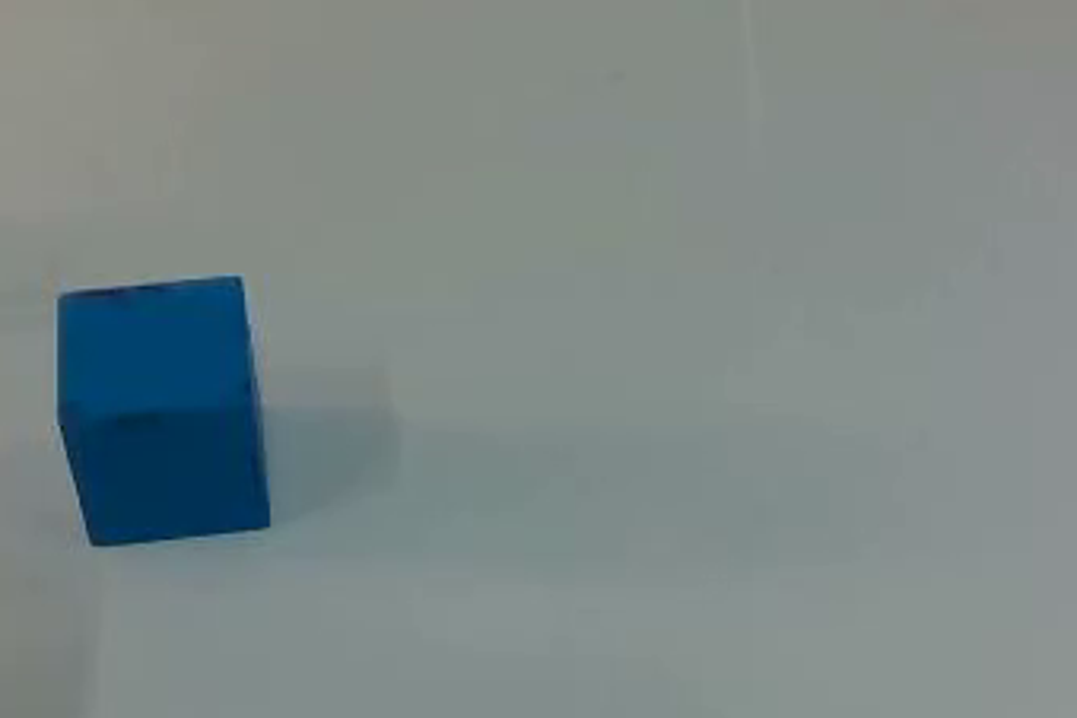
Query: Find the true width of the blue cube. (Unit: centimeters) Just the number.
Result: 4.9
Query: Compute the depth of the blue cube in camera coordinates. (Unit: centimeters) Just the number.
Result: 49.0
